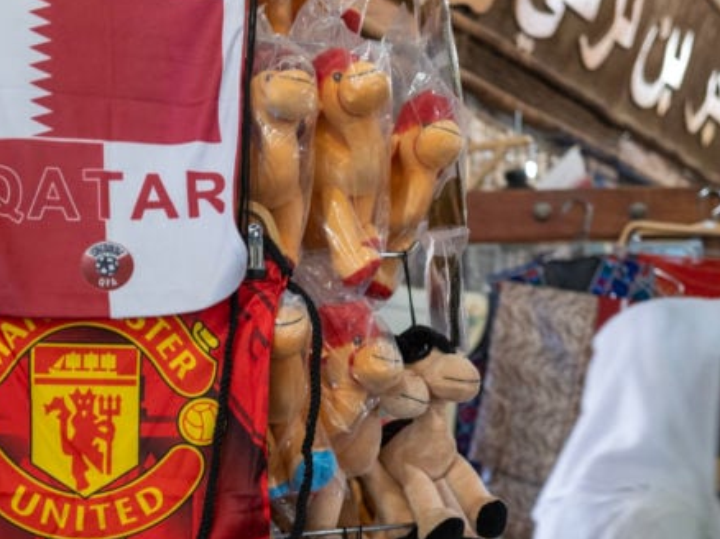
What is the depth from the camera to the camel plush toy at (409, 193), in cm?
138.3
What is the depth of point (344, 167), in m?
1.309
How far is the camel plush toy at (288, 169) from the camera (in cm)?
125.4
